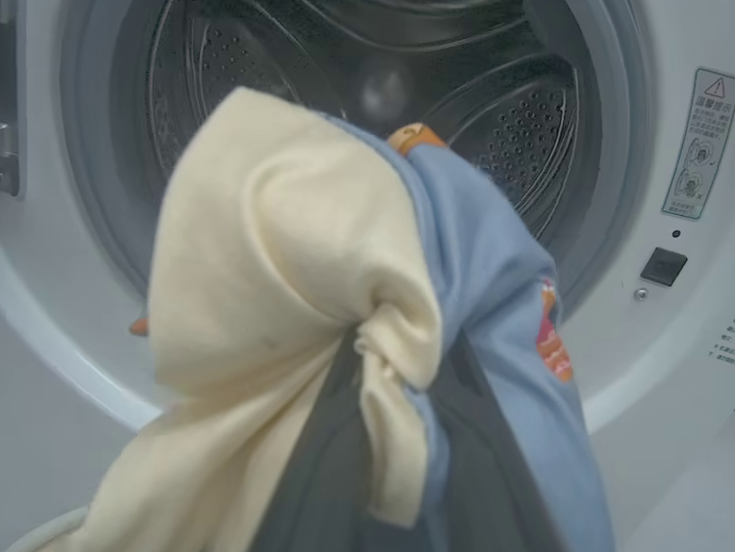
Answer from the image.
The photo places pixel (x=74, y=12) at a depth of 25.9 centimetres.
From the viewpoint of this photo, pixel (x=136, y=0) is 26.0 centimetres away.
From where the picture was taken, pixel (x=640, y=405) is about 33.2 centimetres away.
